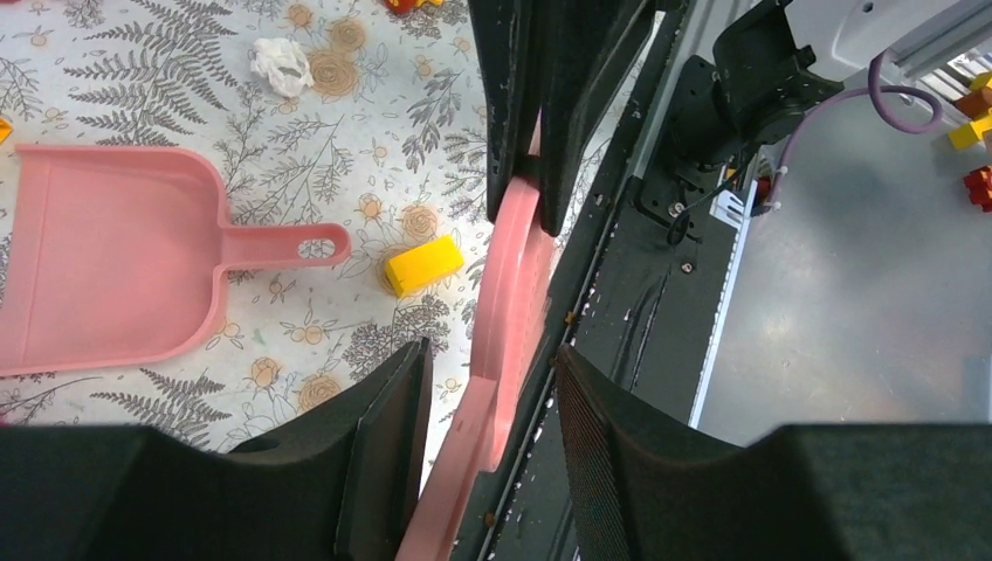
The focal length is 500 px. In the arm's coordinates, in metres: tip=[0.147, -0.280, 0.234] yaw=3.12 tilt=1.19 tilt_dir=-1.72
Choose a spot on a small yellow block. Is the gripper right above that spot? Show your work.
Small yellow block: at (421, 265)
Going straight down, the gripper lands at: (491, 349)
Offset right in the picture ≈ 0.006 m (as if seen from straight overhead; perspective puts the point's pixel left of the landing spot)
Offset up in the picture ≈ 0.093 m
Picture right, in the arm's axes = (cos(yaw), sin(yaw)) = (cos(3.12), sin(3.12)) = (-1.000, 0.022)
Picture up, in the arm's axes = (-sin(yaw), cos(yaw)) = (-0.022, -1.000)
Move = offset right × picture right + offset up × picture up = 0.006 × (-1.000, 0.022) + 0.093 × (-0.022, -1.000) = (-0.008, -0.093) m
New position = tip + move = (0.147, -0.280) + (-0.008, -0.093) = (0.139, -0.373) m
Distance to move = √((-0.008)² + (-0.093)²) = 0.093 m
Lined up (within 0.02 m)? 0.093 ≥ 0.02, so no
